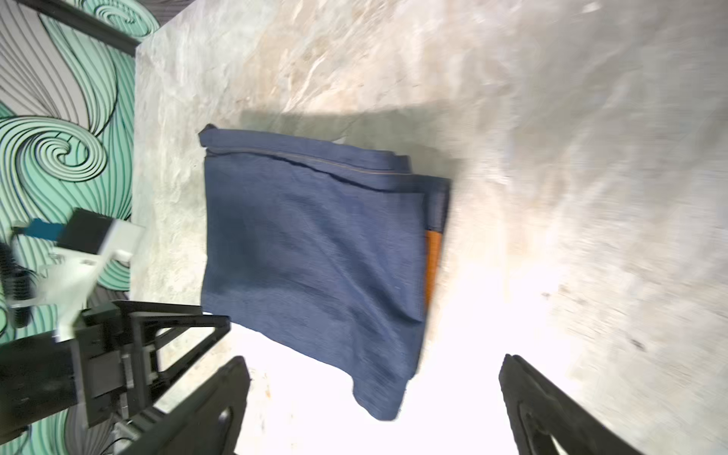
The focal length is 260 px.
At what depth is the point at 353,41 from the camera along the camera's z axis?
0.299 metres

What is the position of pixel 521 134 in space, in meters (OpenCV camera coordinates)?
(0.130, -0.072, 0.218)

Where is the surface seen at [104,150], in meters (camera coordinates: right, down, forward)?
(-0.606, -0.160, 0.584)

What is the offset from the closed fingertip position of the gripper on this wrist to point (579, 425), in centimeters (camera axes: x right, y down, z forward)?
(4.9, -0.6, -3.5)

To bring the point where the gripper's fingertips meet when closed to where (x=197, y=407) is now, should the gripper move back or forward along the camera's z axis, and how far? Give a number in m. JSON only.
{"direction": "back", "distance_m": 0.020}

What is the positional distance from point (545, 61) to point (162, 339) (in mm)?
394

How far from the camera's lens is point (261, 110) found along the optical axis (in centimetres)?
36.5

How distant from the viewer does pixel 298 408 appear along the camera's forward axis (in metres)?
0.310

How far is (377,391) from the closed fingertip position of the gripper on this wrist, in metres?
0.168

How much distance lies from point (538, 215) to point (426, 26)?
0.671 feet

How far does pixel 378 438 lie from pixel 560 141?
0.309m

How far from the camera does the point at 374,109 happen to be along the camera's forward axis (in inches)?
11.09

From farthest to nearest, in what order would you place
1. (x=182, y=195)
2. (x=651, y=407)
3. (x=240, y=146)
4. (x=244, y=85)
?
(x=182, y=195), (x=244, y=85), (x=240, y=146), (x=651, y=407)

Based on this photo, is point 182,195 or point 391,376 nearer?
point 391,376

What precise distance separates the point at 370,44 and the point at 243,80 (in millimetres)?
215

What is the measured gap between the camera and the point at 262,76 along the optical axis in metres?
0.368

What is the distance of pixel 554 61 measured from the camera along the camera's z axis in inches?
8.25

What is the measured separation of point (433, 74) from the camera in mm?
254

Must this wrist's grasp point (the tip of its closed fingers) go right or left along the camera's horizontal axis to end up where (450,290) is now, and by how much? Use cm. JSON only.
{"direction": "right", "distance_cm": 7.6}

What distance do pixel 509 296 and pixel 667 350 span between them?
9.7 centimetres

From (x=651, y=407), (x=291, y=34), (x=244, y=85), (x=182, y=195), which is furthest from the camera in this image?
(x=182, y=195)

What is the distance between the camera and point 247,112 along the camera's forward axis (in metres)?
0.379

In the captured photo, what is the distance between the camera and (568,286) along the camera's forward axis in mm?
198

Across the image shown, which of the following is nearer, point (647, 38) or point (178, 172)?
point (647, 38)

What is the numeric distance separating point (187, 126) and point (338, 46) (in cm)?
32.2

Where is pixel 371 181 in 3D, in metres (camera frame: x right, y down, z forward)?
(0.002, -0.038, 0.235)
